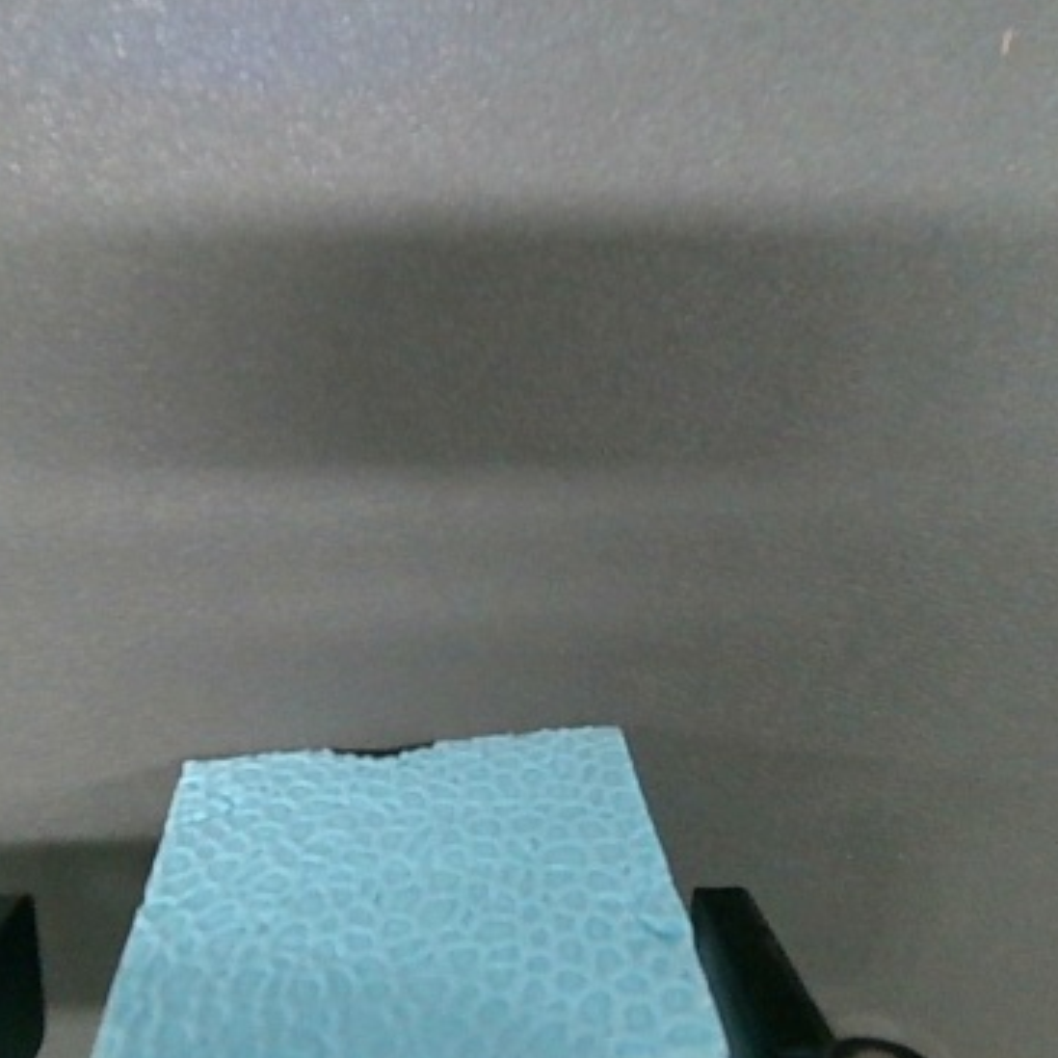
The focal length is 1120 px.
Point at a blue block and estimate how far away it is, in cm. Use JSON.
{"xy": [409, 998], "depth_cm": 11.0}
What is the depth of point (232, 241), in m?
0.128
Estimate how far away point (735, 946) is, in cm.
13.2
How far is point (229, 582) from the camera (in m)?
0.142
